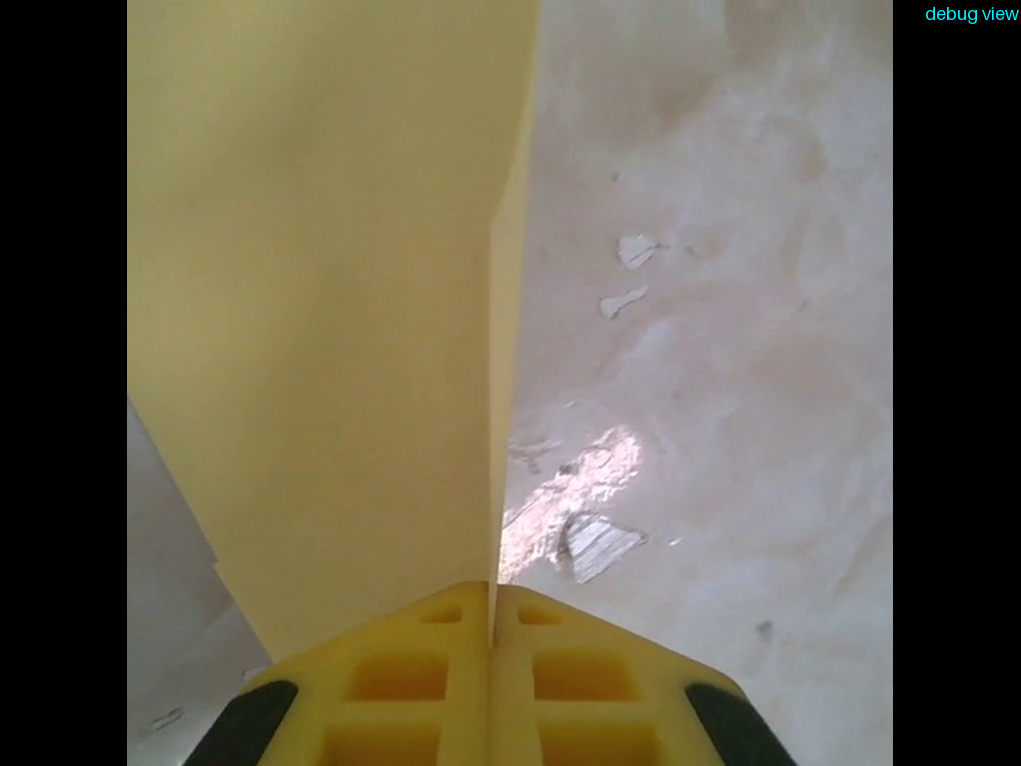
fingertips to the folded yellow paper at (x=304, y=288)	6.0 centimetres.
